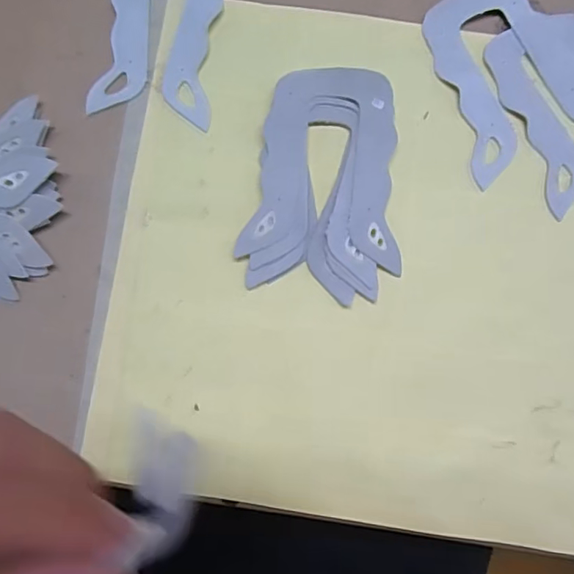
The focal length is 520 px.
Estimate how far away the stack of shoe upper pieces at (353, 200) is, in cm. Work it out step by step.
Edge pixels: (345, 68), (347, 307)
Actual size ≈ 15.0 cm
Size in the image = √((347 − 345)² + (307 − 68)²) = 239 px
Depth = focal length × actual size ÷ size in the image = 520 × 15.0 ÷ 239 = 32.6 cm
